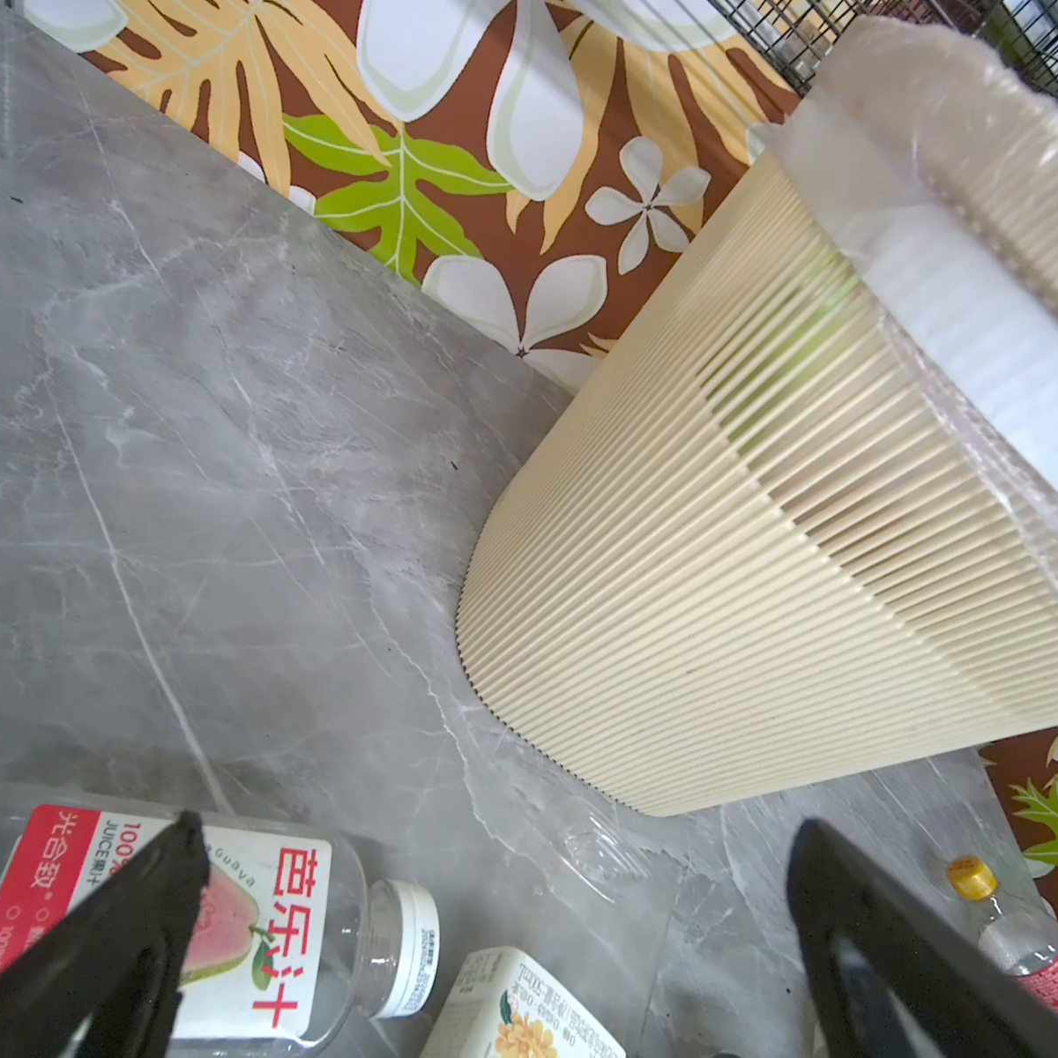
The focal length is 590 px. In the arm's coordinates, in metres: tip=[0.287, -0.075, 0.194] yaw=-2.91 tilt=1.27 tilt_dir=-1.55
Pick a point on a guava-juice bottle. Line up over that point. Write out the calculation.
Guava-juice bottle: pixel (282, 909)
Going straight down, the gripper lands at: (237, 968)
Gap right in the picture ≈ 0.010 m
Gap up in the picture ≈ 0.015 m
Picture right, in the arm's axes = (cos(yaw), sin(yaw)) = (cos(-2.91), sin(-2.91)) = (-0.973, -0.230)
Picture up, in the arm's axes = (-sin(yaw), cos(yaw)) = (0.230, -0.973)
Move = gap right × picture right + gap up × picture up = 0.010 × (-0.973, -0.230) + 0.015 × (0.230, -0.973) = (-0.006, -0.017) m
New position = tip + move = (0.287, -0.075) + (-0.006, -0.017) = (0.281, -0.092) m
Length of the move = √((-0.006)² + (-0.017)²) = 0.018 m
Lined up to begin with (within 0.02 m)? 0.018 < 0.02, so yes
